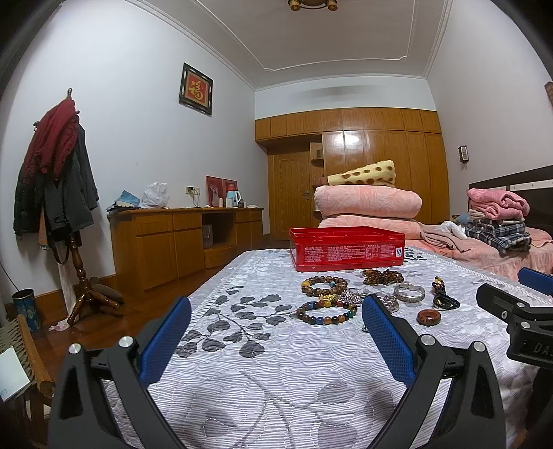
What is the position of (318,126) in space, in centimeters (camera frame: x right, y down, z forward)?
(75.7, -197.8, 344.5)

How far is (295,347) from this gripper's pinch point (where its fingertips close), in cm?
7.4

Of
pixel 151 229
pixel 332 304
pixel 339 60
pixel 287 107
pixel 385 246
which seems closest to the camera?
pixel 332 304

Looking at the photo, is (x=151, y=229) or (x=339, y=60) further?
(x=339, y=60)

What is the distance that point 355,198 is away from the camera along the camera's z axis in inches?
44.43

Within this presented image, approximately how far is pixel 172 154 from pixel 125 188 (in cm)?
74.1

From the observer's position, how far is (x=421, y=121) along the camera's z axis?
2746 millimetres

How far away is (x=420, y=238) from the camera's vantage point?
1.036 meters

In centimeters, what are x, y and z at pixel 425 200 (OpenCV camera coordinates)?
(252.7, -59.7, 293.2)

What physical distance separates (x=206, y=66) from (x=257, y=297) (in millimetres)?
3491

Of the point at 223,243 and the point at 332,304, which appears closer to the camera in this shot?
the point at 332,304

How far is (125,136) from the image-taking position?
57.73 inches

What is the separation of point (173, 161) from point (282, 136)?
2.295m

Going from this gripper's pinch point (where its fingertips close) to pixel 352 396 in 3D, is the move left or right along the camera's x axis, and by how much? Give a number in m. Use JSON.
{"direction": "right", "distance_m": 0.049}

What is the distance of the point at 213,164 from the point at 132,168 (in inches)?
51.81

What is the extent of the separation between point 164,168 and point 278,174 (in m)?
2.712

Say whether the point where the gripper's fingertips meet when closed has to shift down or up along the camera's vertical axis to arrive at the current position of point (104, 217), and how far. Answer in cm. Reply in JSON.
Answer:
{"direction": "up", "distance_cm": 18.8}

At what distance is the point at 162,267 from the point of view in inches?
60.17

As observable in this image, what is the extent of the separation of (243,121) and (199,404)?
404.5cm

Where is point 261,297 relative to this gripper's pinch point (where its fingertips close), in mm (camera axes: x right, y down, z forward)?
(-20, 52, 155)

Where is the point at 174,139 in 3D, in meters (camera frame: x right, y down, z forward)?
(-1.186, -1.109, 2.071)

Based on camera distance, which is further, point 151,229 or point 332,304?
point 151,229

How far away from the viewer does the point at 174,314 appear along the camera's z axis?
0.088 meters

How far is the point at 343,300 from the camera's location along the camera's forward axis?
264 millimetres

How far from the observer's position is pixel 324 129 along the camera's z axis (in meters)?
3.411

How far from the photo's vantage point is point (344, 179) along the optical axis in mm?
1209

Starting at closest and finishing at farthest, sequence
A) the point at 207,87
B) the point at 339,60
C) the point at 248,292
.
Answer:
the point at 248,292 → the point at 207,87 → the point at 339,60
